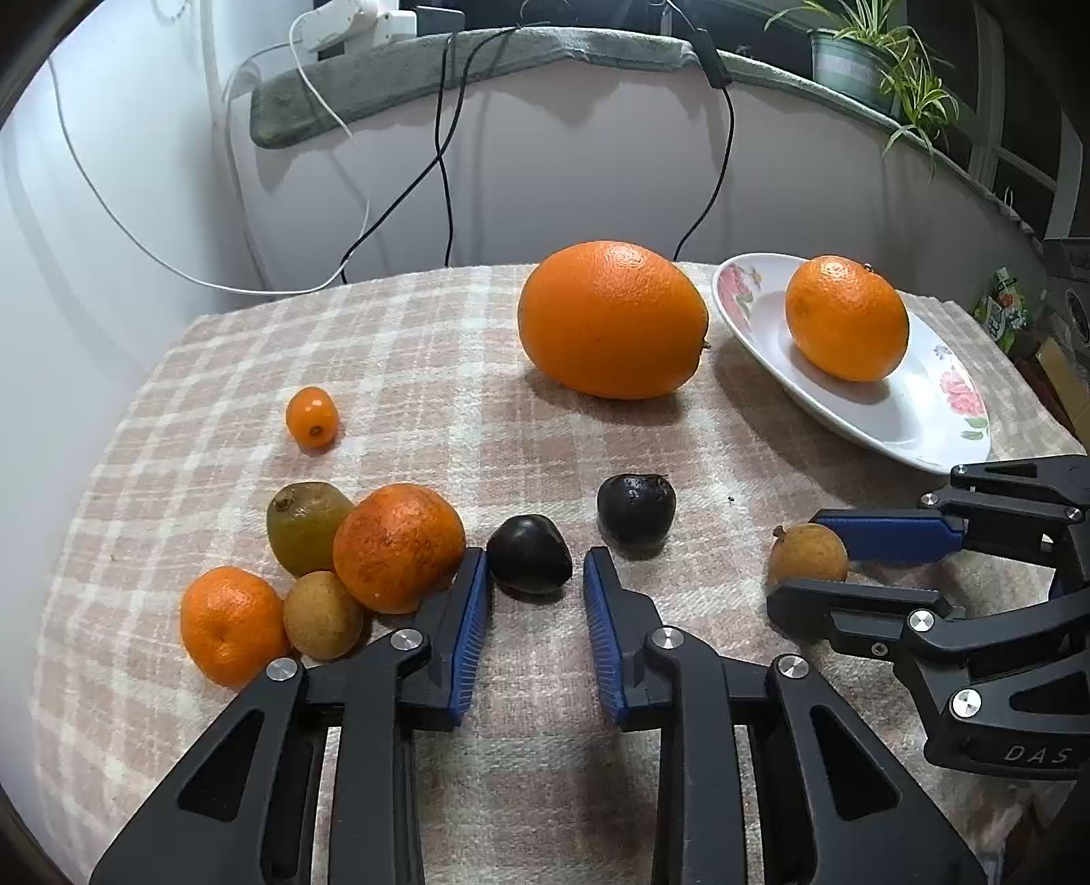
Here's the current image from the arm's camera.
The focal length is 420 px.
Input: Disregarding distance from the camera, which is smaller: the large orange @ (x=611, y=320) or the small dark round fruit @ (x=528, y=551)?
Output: the small dark round fruit
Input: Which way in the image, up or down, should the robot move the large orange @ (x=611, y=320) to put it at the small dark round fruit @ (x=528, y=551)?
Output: down
